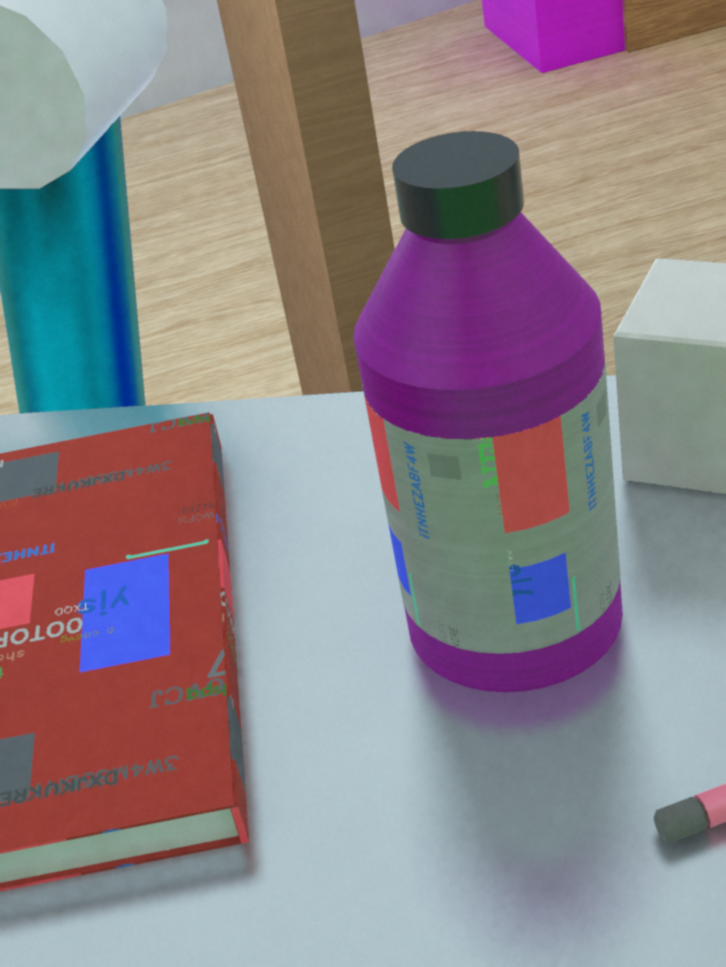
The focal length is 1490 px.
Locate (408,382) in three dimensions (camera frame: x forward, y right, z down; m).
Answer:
(0.357, 0.011, -0.024)

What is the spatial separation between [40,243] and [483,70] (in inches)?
121.47

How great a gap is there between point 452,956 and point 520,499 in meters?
0.110

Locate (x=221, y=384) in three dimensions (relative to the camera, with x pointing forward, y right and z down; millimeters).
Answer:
(2566, -243, -170)

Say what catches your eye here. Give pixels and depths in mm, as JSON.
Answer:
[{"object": "bottle", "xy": [491, 427], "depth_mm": 358}]

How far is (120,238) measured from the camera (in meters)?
0.583

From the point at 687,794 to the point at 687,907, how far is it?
0.034 meters

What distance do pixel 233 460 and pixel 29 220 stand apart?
0.126 meters

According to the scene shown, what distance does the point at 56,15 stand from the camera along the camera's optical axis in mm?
504

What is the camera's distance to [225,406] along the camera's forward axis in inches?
21.66

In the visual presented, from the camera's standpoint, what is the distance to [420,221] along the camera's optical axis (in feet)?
1.139

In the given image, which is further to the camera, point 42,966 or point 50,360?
point 50,360

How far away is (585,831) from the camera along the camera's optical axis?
1.212ft

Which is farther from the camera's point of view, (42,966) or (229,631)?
(229,631)

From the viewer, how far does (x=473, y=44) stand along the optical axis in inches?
143.03

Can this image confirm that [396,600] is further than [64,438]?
No

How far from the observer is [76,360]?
600mm

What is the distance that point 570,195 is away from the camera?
9.585ft
